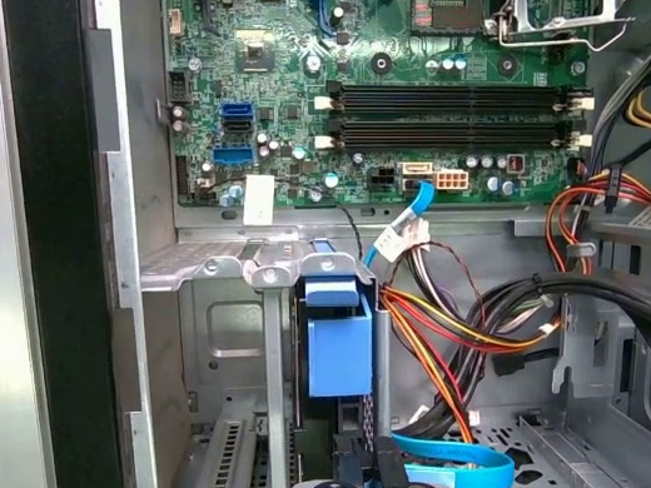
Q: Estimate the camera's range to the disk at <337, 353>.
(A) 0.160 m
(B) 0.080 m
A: (A) 0.160 m
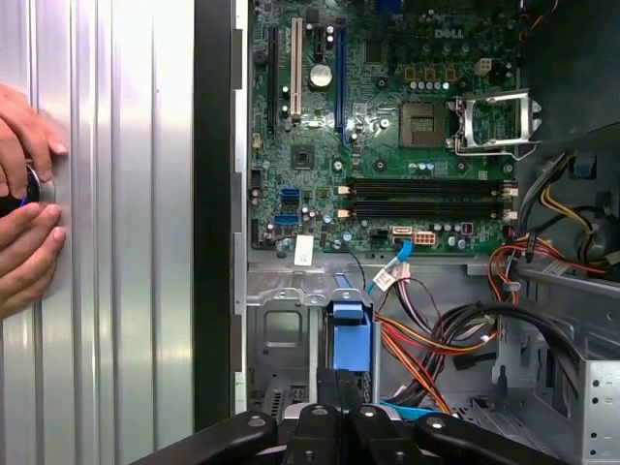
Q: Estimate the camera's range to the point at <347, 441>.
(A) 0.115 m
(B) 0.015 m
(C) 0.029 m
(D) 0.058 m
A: (A) 0.115 m
